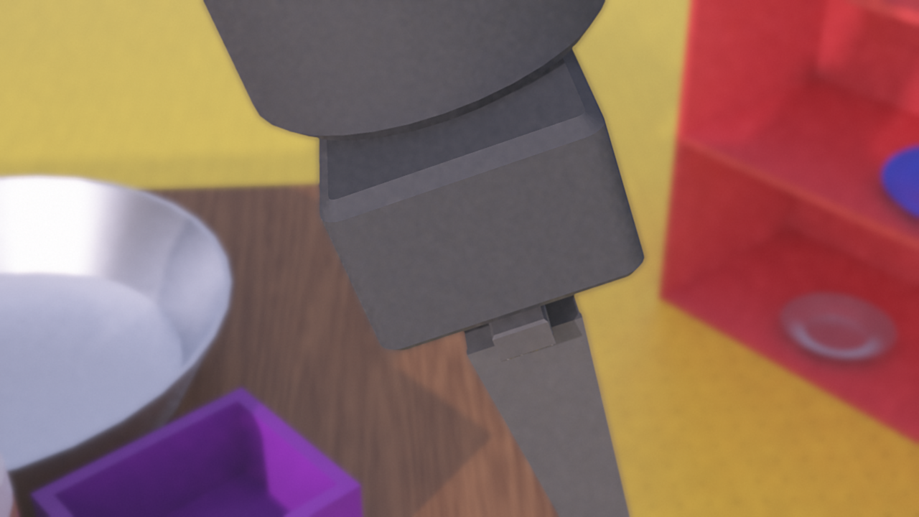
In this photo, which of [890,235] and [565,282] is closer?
[565,282]

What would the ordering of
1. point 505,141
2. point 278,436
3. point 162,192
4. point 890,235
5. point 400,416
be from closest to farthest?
1. point 505,141
2. point 278,436
3. point 400,416
4. point 162,192
5. point 890,235

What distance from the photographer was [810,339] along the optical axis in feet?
5.39

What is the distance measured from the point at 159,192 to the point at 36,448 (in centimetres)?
23.1

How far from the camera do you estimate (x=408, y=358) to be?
575 mm

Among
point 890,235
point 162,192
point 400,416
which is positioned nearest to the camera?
point 400,416

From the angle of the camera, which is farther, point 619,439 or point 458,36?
point 619,439

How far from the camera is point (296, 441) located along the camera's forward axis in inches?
18.22

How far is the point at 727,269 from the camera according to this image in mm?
1798

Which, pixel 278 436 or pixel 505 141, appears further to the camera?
pixel 278 436

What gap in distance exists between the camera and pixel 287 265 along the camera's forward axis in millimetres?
644

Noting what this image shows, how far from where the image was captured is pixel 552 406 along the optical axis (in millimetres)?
226

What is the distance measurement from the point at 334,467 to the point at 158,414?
0.313 feet

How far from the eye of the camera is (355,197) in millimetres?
191

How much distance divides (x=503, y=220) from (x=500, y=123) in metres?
0.02

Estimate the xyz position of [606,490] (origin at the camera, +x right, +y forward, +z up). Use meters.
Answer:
(0.030, 0.245, -0.047)

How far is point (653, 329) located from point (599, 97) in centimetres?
77.1

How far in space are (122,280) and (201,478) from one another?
17.0cm

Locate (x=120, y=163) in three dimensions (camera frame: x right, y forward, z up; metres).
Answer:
(-0.594, 2.110, 0.167)

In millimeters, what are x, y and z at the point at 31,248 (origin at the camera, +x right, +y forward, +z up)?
(-225, 633, 5)

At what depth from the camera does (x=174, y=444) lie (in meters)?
0.47

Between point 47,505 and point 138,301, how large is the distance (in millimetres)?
188

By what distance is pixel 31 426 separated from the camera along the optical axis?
0.53 meters
